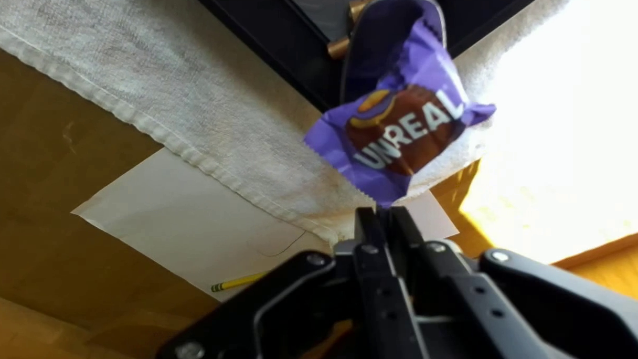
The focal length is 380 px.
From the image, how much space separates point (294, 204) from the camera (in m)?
0.337

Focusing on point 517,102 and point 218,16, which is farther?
point 517,102

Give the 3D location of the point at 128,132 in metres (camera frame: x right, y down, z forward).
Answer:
(-0.143, -0.036, 0.288)

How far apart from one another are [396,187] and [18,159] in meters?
0.318

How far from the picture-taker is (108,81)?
0.255 meters

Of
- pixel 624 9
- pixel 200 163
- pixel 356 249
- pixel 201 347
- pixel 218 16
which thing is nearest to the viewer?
pixel 201 347

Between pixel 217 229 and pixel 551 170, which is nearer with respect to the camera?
pixel 551 170

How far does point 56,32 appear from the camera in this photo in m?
0.235

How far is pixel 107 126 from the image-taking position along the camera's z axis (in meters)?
0.284

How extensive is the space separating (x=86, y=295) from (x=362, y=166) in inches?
17.80

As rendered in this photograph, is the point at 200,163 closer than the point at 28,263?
Yes

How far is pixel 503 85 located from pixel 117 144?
0.283 m

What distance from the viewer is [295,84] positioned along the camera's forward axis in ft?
0.669

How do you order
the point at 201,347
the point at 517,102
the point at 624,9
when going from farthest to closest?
the point at 517,102
the point at 624,9
the point at 201,347

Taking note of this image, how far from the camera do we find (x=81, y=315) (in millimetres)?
494

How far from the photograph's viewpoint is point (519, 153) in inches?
11.78

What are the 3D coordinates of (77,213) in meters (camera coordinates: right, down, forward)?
(-0.223, 0.031, 0.354)

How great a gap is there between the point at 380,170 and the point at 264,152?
0.165 metres

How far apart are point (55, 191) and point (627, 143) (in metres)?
0.464

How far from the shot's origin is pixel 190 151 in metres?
0.297

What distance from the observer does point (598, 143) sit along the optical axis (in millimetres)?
291

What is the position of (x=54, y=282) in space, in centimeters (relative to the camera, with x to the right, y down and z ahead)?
(-30.4, 11.8, 43.9)

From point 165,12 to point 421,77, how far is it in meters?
0.169
